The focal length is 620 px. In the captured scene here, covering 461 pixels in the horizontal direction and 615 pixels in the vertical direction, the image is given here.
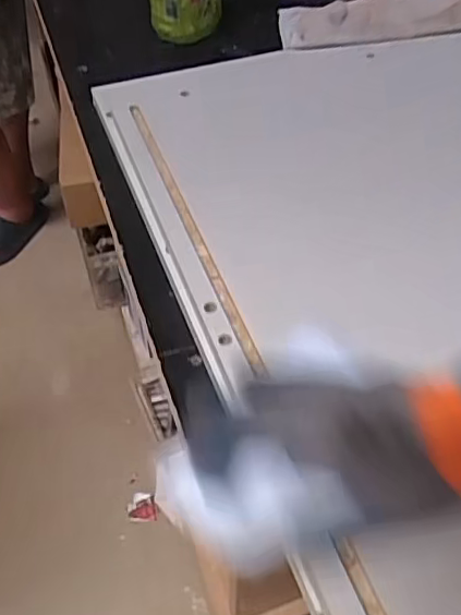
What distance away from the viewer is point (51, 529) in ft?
3.817

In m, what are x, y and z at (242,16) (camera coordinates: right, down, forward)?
(0.016, -0.399, 0.844)

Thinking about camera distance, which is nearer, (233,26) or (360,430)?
(360,430)

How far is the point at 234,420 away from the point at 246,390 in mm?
21

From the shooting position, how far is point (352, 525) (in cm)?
34.4

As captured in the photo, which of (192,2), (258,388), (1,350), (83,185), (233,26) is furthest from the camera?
(1,350)

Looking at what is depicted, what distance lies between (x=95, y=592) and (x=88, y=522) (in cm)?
12.5

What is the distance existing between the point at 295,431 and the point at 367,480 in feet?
0.154

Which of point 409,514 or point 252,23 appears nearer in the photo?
point 409,514

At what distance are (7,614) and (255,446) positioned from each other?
37.73 inches

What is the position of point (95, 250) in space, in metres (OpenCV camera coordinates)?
(-0.235, -0.100, 1.062)

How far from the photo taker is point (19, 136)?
1.469 metres

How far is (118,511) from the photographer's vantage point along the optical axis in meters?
1.188

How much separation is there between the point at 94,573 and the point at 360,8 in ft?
3.376

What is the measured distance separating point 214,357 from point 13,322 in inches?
44.52

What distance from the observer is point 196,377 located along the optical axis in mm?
462

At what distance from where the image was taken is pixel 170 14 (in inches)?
30.02

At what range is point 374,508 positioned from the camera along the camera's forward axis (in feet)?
1.133

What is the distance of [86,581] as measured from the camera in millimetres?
1119

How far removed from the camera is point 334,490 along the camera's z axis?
0.338 m

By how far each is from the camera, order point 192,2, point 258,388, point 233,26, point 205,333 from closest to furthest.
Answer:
point 258,388 → point 205,333 → point 192,2 → point 233,26

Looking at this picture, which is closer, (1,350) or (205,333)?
(205,333)

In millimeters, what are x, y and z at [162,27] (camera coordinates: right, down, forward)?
(-86, -354, 774)
